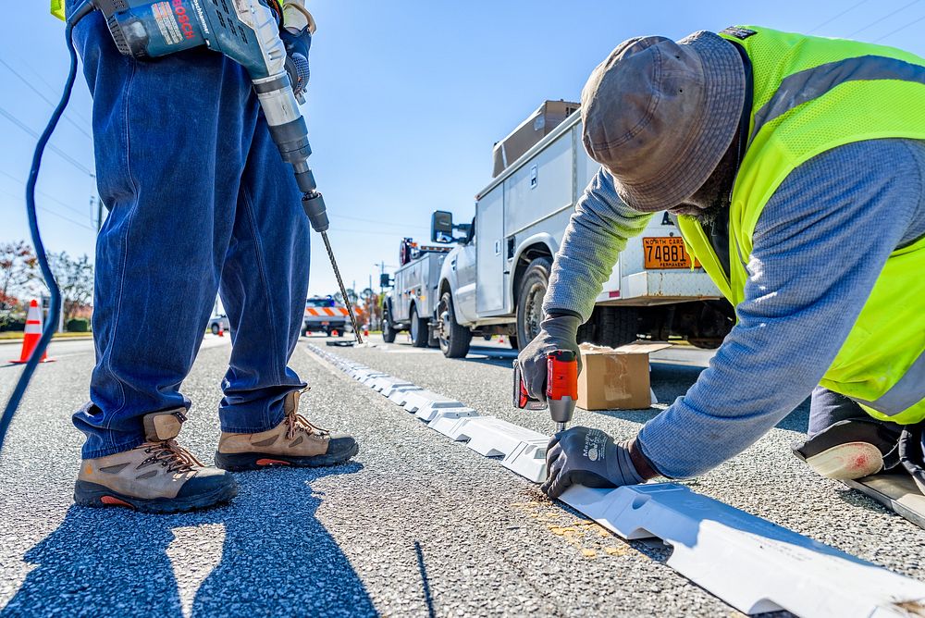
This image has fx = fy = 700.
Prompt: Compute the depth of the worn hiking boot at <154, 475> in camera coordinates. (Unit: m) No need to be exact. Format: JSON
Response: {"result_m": 1.3}

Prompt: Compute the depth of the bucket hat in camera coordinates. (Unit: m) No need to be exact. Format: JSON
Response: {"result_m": 1.0}

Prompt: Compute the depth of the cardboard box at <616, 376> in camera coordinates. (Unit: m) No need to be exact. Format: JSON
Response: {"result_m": 2.6}

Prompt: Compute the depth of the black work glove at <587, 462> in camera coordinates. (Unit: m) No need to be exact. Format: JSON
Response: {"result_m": 1.3}

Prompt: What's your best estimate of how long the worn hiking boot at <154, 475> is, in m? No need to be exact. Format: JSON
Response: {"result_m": 0.3}

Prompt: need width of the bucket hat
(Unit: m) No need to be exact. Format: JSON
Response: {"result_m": 0.3}

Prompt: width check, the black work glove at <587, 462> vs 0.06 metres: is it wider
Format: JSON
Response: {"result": true}

